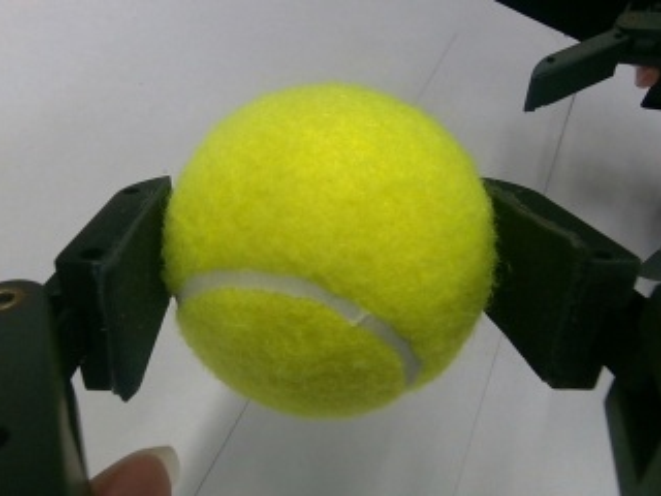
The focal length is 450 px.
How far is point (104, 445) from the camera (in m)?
0.167
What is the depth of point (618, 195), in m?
0.281
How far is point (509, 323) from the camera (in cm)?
9.3
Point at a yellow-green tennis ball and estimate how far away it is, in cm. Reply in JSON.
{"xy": [327, 242], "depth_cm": 5.9}
